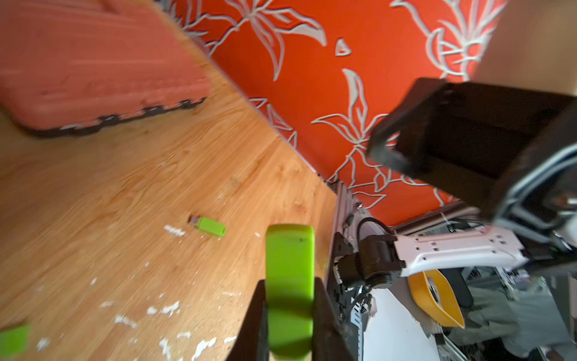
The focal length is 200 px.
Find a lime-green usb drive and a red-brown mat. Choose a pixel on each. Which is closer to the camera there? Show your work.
Lime-green usb drive: pixel (290, 262), depth ≈ 7.5 cm
Red-brown mat: pixel (94, 62), depth ≈ 26.6 cm
Depths: 7.5 < 26.6
Answer: lime-green usb drive
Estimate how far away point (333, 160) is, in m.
0.694
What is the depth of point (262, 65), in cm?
59.4
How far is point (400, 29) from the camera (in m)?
0.470
